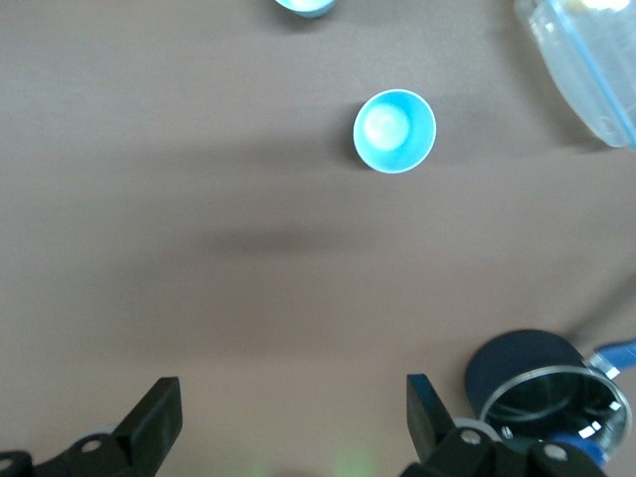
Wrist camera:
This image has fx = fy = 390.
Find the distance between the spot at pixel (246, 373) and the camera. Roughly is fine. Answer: It's roughly 56 cm from the lens.
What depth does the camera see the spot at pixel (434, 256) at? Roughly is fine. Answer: I'd estimate 48 cm.
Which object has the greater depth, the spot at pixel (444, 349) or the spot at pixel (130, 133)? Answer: My answer is the spot at pixel (444, 349).
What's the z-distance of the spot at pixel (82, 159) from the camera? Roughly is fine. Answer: 47 cm, roughly.
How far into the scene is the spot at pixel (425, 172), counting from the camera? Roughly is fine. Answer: I'd estimate 45 cm.
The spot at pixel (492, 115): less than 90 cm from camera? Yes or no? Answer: yes
